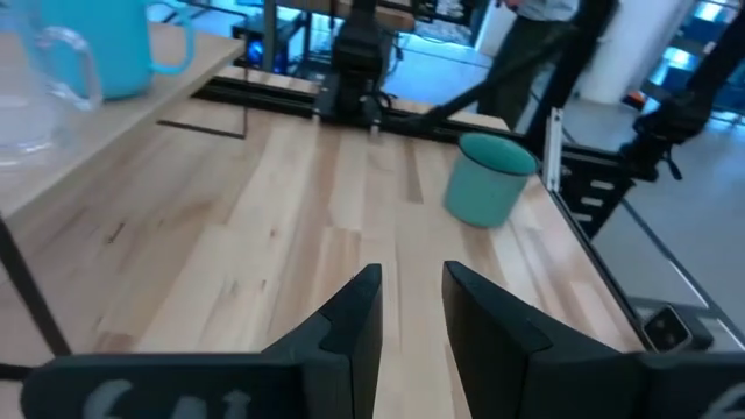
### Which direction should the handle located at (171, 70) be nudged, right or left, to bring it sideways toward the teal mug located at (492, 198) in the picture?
Right

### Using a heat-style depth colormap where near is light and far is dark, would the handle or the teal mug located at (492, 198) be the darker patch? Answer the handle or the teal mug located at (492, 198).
The teal mug

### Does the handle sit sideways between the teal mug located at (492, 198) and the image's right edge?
No

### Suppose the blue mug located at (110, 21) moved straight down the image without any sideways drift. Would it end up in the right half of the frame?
No

